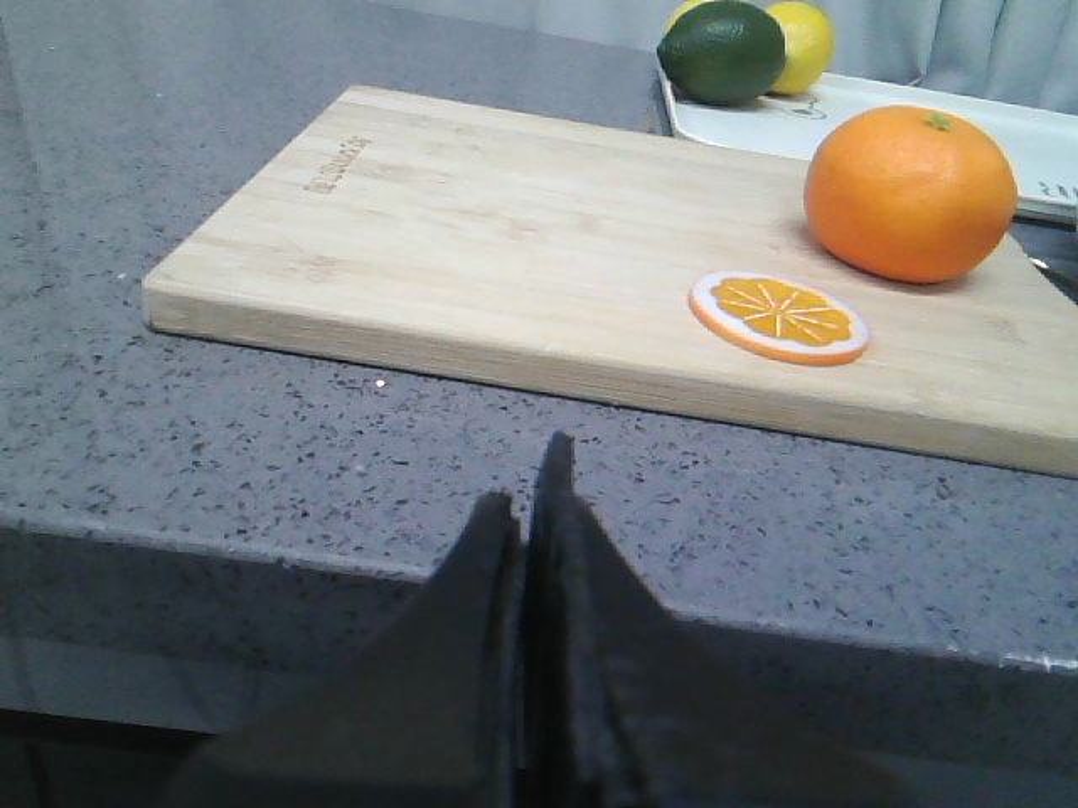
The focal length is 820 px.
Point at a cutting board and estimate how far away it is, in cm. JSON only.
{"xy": [440, 236], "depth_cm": 29.6}
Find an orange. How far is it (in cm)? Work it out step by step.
Position in the image: (912, 192)
Edges: (883, 274), (937, 111)
Size in pixels = sqrt((937 - 883)^2 + (274 - 111)^2) = 172 px
Physical size: about 6.5 cm
Depth = focal length * physical size / size in pixels = 820 * 6.5 / 172 = 31.0 cm
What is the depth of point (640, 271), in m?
0.295
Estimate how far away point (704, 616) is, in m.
0.183
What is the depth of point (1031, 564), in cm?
21.5
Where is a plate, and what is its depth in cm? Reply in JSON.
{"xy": [787, 127], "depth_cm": 56.0}
